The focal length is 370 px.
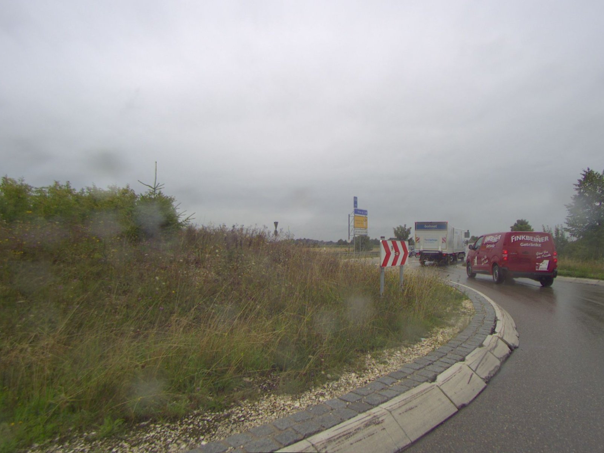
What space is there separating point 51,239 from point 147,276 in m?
2.00

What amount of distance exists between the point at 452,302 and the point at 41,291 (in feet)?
23.0

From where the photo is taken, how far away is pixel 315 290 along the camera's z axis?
6933 mm

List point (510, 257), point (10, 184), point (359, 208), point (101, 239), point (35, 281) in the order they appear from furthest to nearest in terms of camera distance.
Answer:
point (359, 208), point (510, 257), point (10, 184), point (101, 239), point (35, 281)

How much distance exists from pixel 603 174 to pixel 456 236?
57.5 ft

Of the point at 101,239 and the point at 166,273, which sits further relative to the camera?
the point at 101,239

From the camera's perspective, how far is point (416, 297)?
6873mm

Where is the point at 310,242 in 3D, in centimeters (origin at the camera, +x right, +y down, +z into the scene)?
(28, 53, 1262)

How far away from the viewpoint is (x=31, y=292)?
4.96 meters

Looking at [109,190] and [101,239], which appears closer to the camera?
[101,239]

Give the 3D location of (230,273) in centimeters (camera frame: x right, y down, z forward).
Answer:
(-135, 86, 702)

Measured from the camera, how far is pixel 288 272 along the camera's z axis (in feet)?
24.4

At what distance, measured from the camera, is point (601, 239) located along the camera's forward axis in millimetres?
23829

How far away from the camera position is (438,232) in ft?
99.3

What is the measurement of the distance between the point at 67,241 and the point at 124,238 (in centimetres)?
101

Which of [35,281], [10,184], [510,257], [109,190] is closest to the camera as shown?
[35,281]

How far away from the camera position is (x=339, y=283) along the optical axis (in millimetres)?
7639

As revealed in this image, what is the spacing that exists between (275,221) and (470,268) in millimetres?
22607

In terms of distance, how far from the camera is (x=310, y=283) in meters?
7.02

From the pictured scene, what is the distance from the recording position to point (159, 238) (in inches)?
284

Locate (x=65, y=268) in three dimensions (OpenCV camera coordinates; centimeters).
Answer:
(-375, 64, 576)

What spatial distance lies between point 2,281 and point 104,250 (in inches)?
66.7

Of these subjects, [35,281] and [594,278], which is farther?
[594,278]
